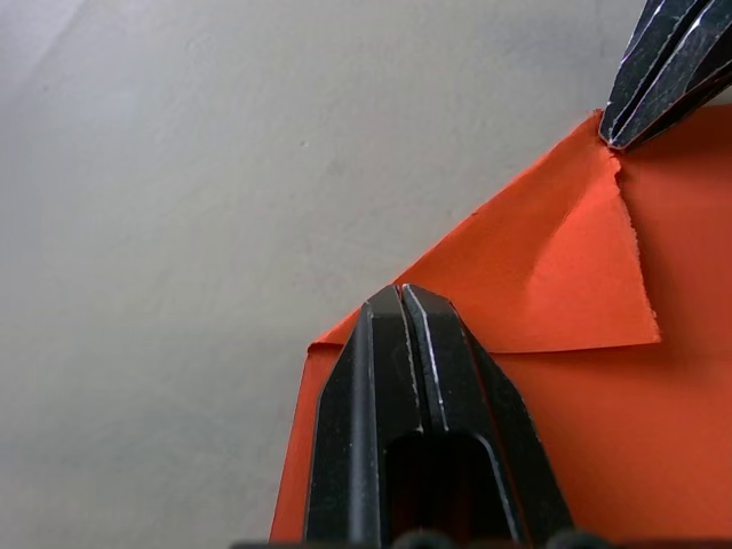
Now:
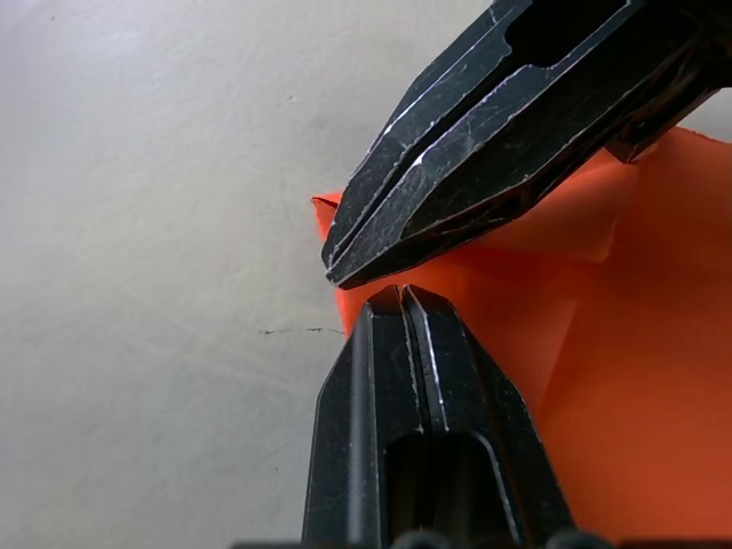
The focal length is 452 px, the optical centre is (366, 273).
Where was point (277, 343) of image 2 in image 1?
hidden
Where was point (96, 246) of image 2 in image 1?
[121, 342]
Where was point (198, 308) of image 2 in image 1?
[237, 404]
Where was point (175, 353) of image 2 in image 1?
[220, 461]
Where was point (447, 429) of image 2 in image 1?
on the gripper
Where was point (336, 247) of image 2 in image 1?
moved
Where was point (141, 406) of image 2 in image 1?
[192, 527]
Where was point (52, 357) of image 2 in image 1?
[91, 477]
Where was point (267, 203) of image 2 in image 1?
[294, 270]
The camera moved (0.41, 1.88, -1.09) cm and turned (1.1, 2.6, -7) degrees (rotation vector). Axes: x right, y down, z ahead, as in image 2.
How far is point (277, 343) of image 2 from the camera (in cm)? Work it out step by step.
In image 1: hidden, so can't triangulate
Depth by eye ≈ 10.5 cm
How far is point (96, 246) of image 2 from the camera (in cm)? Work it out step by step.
In image 1: (121, 342)
Lens distortion: small
Corrected for the turn = (121, 342) rotated by (-1.1, -2.6, 7) degrees = (86, 320)
Disparity in y = 320 - 246 = 74 px
Pixels from centre = 320 - 273 = 47 px
Depth = (focal length * move down - pixels from centre * move ahead) / disparity = (452 * 1.88 - 47 * (-1.09)) / 74 = (849.76 - (-51.23)) / 74 = 900.99 / 74 = 12.2 cm
